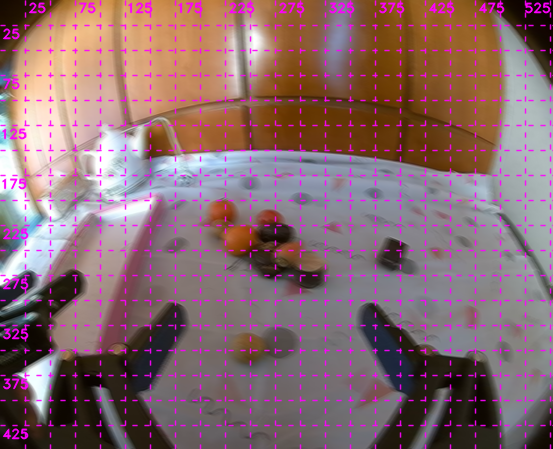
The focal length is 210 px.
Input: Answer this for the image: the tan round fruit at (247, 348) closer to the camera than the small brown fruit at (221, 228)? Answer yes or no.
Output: yes
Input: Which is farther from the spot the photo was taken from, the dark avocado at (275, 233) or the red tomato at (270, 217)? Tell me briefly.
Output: The red tomato is the more distant one.
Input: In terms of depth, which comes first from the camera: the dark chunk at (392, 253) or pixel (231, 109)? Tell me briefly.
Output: I'd say the dark chunk at (392, 253).
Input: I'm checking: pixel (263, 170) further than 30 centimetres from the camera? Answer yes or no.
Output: yes
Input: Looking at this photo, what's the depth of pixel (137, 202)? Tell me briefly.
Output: 33.2 centimetres from the camera.
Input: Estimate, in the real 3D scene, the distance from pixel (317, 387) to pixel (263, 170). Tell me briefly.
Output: Around 40.4 centimetres.
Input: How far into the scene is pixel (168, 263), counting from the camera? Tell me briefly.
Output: It's roughly 24.1 centimetres from the lens.
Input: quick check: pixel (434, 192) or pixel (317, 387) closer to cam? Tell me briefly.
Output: Pixel (317, 387) is nearer.
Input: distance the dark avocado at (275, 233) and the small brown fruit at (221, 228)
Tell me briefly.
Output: My estimate is 7.2 centimetres.
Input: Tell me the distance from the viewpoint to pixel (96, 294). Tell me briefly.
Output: Estimated at 19.9 centimetres.
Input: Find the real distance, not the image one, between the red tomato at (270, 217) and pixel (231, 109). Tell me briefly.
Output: 33.1 centimetres
